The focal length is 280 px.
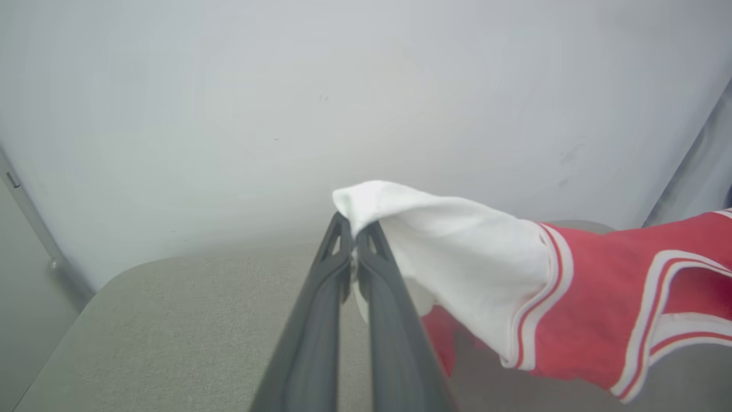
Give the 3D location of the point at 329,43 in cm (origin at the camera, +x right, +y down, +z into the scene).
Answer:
(-6.6, -30.6, 55.0)

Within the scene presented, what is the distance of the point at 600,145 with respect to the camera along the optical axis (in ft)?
2.666

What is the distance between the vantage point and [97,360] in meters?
0.336

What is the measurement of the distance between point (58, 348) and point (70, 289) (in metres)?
0.453

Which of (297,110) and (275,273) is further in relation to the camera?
(297,110)

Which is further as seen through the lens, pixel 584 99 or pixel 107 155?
pixel 584 99

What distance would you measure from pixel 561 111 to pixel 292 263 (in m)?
0.783

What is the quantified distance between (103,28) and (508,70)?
818 mm

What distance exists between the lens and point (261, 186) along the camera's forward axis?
663 millimetres

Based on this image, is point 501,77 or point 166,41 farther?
point 501,77

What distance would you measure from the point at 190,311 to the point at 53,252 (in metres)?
0.535

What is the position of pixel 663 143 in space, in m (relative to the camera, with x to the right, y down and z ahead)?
(0.987, -0.180, 0.863)

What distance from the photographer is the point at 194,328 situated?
0.378m

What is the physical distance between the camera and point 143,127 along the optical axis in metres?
0.554

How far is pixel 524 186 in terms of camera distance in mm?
826

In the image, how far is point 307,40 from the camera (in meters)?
0.539

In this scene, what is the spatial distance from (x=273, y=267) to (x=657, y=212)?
4.564 feet

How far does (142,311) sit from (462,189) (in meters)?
0.741

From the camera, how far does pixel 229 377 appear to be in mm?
322

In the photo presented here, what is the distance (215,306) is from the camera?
0.411 metres

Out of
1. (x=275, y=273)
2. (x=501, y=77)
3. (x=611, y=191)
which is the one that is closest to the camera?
(x=275, y=273)

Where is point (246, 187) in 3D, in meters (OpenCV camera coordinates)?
(-0.274, -0.024, 0.658)

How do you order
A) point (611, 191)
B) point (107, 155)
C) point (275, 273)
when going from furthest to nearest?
point (611, 191), point (107, 155), point (275, 273)
